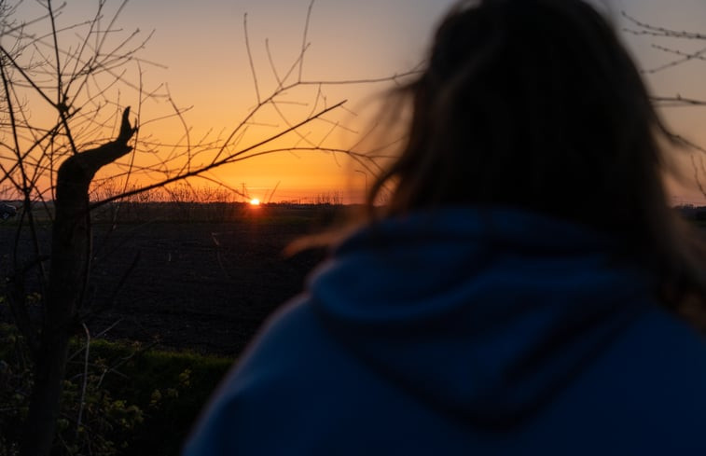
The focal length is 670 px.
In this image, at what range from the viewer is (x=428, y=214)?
2.59 feet

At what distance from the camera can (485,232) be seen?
732 mm

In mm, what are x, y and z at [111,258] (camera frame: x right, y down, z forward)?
(-6357, 810, 17516)

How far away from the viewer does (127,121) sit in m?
2.48

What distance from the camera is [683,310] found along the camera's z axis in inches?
38.1

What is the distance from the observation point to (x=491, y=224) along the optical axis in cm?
74

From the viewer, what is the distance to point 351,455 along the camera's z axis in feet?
2.55

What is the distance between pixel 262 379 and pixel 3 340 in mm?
3759

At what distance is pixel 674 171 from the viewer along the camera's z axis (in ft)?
3.19

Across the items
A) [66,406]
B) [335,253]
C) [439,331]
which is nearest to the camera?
[439,331]

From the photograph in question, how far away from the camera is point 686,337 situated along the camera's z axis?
79 centimetres

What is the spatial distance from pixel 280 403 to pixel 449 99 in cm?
43

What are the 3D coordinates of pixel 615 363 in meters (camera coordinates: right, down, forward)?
(0.30, 0.15, 0.75)

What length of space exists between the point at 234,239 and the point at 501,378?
79.0 feet

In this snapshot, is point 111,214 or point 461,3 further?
point 111,214

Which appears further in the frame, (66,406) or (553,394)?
(66,406)

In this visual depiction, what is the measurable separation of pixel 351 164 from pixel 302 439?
56cm

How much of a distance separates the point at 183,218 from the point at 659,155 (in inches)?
82.5

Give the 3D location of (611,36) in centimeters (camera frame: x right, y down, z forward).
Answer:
(35, -26, 91)

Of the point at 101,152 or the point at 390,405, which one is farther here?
the point at 101,152

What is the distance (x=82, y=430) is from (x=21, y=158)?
155 cm

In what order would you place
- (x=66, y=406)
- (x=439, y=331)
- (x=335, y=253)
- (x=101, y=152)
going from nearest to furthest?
1. (x=439, y=331)
2. (x=335, y=253)
3. (x=101, y=152)
4. (x=66, y=406)

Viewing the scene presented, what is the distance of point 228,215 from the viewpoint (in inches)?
98.3
